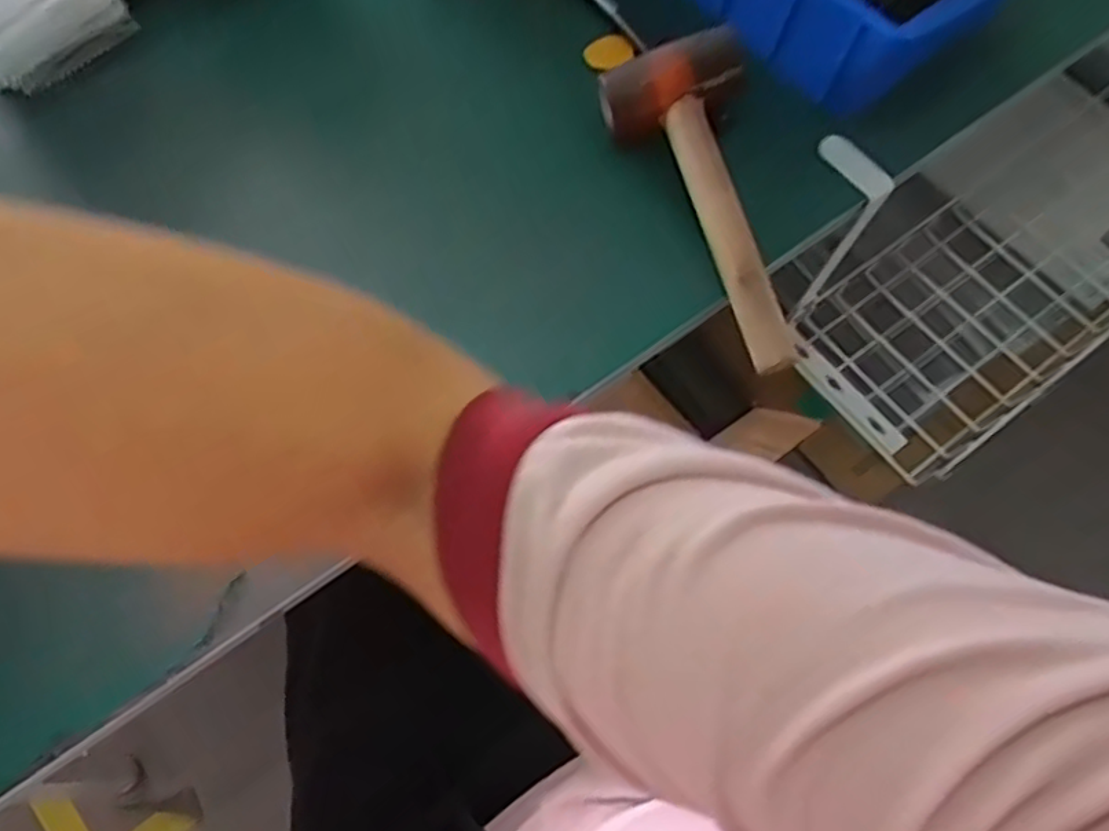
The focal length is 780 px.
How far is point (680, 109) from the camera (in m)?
0.50
